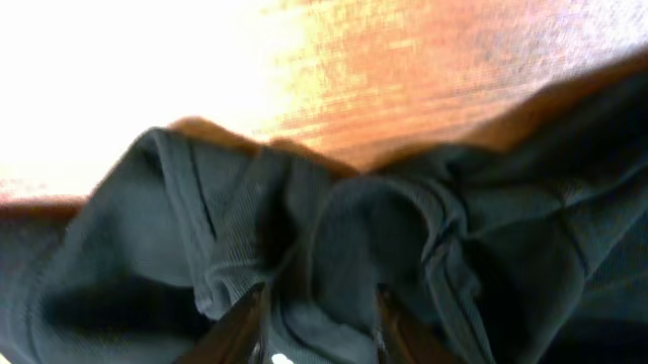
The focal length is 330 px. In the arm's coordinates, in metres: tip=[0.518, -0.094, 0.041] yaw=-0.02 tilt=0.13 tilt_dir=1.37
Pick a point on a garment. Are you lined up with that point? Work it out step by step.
Garment: pixel (498, 236)
Spot straight below the gripper: (320, 266)
Error right in the picture: about 0.067 m
Error up in the picture: about 0.005 m
Picture right, in the arm's axes = (cos(yaw), sin(yaw)) = (cos(-0.02), sin(-0.02)) = (1.000, -0.020)
Picture up, in the arm's axes = (-sin(yaw), cos(yaw)) = (0.020, 1.000)
Move = error right * picture right + error up * picture up = 0.067 * (1.000, -0.020) + 0.005 * (0.020, 1.000) = (0.067, 0.004) m
New position = tip + move = (0.518, -0.094) + (0.067, 0.004) = (0.585, -0.090) m
Distance to move = sqrt(0.067^2 + 0.004^2) = 0.067 m
Lined up (within 0.02 m)? 0.067 >= 0.02, so no
